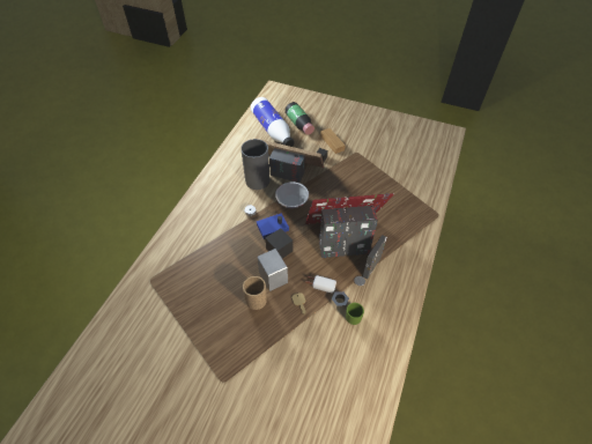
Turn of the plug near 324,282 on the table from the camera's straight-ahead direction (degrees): 73
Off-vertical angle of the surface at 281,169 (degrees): 0
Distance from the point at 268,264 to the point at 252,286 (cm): 6.0
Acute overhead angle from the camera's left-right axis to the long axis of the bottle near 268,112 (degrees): 62
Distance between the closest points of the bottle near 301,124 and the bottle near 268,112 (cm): 2.8
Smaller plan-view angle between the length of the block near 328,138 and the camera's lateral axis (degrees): 62
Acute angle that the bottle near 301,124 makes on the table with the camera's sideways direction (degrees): 62
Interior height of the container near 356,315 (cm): 3.0
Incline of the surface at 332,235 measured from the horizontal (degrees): 90
